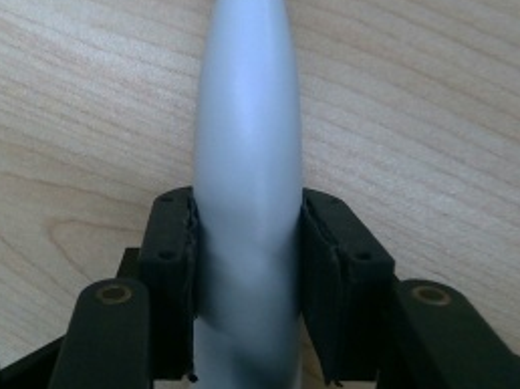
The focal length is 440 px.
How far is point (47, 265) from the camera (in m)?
0.12
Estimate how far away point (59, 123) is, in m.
0.12
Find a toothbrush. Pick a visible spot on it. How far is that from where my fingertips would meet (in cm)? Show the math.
Where the fingertips would meet: pixel (241, 228), depth ≈ 11.2 cm
Toothbrush: pixel (246, 186), depth ≈ 8.3 cm
Forward = object depth − fingertip depth = 8.3 − 11.2 = -2.9 cm
Right of the fingertips ≈ -0.1 cm
Down from the fingertips ≈ -1.0 cm
Total distance = √(forward² + right² + down²) = √((-2.9)² + (-0.1)² + (-1.0)²) = 3.1 cm
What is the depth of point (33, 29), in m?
0.12
